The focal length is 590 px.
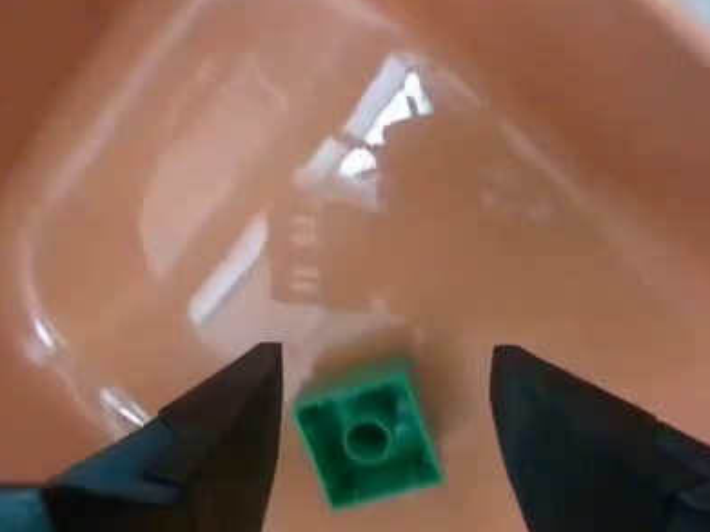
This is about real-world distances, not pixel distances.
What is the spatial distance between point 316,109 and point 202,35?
0.127 feet

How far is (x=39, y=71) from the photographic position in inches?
5.68

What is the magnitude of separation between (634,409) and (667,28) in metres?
0.054

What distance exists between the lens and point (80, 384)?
18.4 cm

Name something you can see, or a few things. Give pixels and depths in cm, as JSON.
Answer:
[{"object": "small green brick", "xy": [369, 449], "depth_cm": 15.6}]

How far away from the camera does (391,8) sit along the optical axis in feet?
0.516

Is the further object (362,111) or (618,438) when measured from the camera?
(362,111)

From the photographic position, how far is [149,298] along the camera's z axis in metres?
0.180

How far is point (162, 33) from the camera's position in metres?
0.162

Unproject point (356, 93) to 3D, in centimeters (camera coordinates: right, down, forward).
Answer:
(0.0, -4.8, 16.3)

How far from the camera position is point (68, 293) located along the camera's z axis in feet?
0.597

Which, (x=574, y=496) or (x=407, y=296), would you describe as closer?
(x=574, y=496)

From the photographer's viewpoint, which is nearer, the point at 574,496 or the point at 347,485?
the point at 574,496

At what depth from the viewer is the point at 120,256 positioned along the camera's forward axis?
178 millimetres

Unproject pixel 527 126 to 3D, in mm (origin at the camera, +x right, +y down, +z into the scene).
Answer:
(46, -37, 158)

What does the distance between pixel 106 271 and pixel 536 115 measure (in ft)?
0.437

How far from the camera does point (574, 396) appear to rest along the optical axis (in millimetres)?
82

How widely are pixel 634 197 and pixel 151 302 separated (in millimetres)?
140
